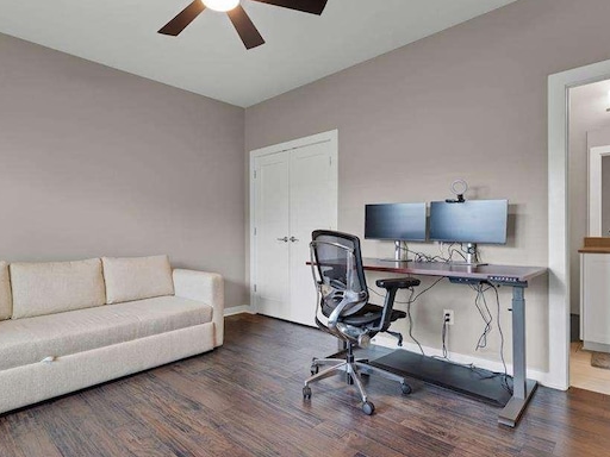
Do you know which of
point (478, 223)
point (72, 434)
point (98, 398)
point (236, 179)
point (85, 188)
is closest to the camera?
point (72, 434)

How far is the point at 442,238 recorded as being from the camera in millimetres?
2896

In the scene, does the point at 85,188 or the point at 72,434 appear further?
the point at 85,188

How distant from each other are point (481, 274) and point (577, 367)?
152 cm

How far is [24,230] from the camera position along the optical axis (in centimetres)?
292

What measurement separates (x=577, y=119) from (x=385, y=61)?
2361mm

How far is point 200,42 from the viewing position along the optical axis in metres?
3.10

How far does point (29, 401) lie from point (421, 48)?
158 inches

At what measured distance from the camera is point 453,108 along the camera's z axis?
304cm

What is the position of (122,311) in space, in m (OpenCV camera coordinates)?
(-1.52, 0.69, 2.80)

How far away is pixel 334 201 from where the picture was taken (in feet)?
12.6

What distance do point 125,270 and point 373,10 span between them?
3077 mm

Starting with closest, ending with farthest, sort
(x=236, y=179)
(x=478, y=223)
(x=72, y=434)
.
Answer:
(x=72, y=434) → (x=478, y=223) → (x=236, y=179)

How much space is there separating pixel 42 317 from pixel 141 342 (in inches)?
31.2

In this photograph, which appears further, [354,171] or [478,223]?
[354,171]

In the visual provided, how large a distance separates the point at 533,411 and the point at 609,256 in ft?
5.89

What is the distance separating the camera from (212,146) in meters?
4.44

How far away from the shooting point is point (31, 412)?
205 cm

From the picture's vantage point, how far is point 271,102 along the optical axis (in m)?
4.50

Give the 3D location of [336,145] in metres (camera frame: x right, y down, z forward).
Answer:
(0.33, -0.89, 3.82)

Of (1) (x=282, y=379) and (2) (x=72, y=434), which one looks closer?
(2) (x=72, y=434)

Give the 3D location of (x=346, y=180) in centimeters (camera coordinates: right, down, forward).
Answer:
(42, -51, 374)

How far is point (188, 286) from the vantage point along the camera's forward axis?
3.39 m
